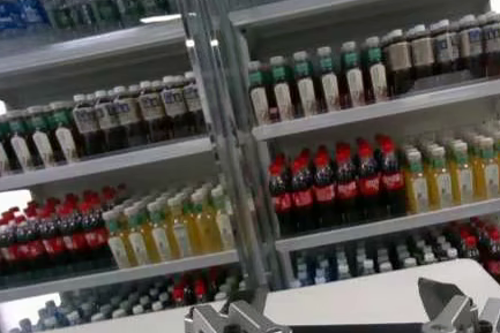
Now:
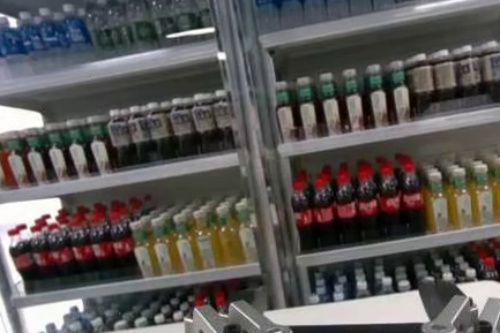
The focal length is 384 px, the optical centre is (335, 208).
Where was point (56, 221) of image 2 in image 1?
[23, 214]
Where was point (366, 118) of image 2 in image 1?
[343, 97]
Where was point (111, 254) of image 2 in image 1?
[84, 245]
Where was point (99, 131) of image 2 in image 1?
[64, 118]
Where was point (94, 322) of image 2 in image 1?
[70, 315]
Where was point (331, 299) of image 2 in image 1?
[313, 282]
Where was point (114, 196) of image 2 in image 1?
[85, 186]
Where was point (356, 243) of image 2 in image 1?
[336, 226]
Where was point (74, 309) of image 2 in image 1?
[50, 303]
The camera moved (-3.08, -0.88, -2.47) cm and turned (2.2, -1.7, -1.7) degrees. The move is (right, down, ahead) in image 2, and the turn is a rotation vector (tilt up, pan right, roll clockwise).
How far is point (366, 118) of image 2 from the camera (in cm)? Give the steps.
Match in image 1: (343, 97)
Lens distortion: small
With the camera's turn undone = (343, 97) rotated by (-2.2, 1.7, 1.7) degrees = (357, 113)
Shift in x = 357 - 366 = -9 px, too small to triangulate
Estimated depth ≈ 123.2 cm
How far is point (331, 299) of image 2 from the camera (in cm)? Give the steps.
Match in image 1: (313, 282)
Lens distortion: small
With the camera's turn undone = (313, 282) rotated by (-2.2, 1.7, 1.7) degrees = (322, 297)
Shift in x = 322 - 331 = -9 px, too small to triangulate
Estimated depth ≈ 132.2 cm
